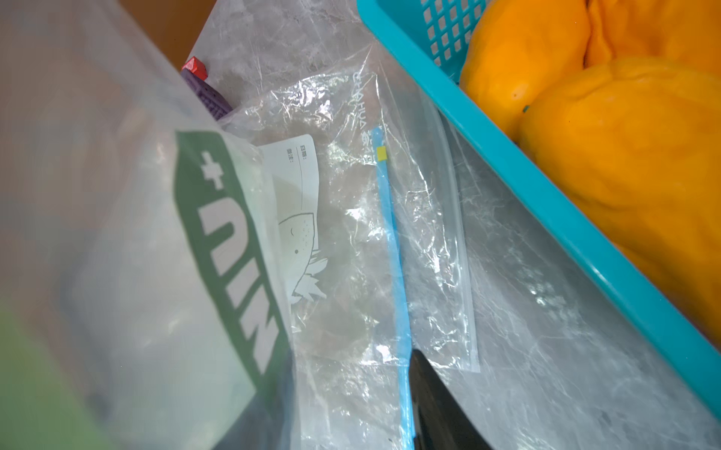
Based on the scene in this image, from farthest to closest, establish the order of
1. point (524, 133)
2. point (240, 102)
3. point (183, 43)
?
point (183, 43) > point (240, 102) > point (524, 133)

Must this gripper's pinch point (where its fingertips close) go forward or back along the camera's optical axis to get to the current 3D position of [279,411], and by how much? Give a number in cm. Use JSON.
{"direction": "back", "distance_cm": 2.1}

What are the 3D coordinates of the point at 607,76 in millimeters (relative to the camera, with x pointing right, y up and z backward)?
(115, 60, -114)

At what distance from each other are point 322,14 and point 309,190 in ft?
0.730

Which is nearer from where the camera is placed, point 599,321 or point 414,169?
point 599,321

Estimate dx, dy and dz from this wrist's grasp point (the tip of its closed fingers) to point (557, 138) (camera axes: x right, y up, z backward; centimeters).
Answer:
(9.8, 8.7, -2.6)

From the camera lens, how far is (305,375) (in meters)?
0.235

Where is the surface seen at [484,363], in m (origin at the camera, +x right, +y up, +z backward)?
(0.099, -0.101, -0.190)

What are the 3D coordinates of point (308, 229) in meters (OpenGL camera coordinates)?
(-0.045, -0.009, -0.263)

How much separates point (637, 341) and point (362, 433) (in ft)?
0.669

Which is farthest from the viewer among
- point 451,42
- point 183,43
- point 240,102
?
point 183,43

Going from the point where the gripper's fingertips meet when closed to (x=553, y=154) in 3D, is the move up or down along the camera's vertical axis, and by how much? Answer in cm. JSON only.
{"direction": "up", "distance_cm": 8.0}

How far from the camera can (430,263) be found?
217mm

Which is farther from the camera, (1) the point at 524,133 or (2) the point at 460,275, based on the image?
(2) the point at 460,275

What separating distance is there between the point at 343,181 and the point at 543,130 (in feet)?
0.561

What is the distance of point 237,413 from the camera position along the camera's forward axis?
0.141 metres

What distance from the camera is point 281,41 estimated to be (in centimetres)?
34.3

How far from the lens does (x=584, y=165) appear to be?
0.114 metres

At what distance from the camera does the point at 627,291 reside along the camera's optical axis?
9.2 cm

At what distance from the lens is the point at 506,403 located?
0.181 metres

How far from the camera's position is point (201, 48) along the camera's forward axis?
0.410 metres

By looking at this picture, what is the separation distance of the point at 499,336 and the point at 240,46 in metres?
0.460

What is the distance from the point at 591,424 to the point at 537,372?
3.6 cm

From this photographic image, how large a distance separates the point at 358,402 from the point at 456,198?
0.184 metres

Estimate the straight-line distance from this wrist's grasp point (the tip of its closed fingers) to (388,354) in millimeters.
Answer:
135

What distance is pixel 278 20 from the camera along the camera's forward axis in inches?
13.91

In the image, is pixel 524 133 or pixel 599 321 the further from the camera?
pixel 599 321
